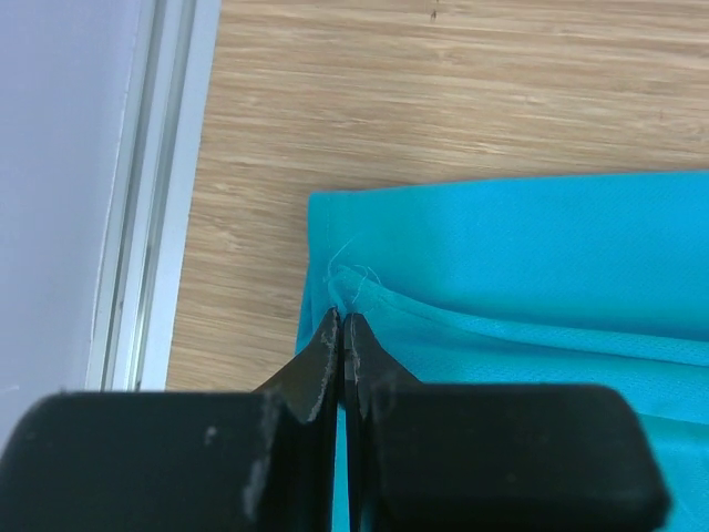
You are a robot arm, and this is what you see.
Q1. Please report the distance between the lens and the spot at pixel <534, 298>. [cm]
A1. About 18.5 centimeters

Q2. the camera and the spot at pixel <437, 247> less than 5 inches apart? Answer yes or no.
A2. No

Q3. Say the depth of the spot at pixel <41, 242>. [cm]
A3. About 23.7 centimeters

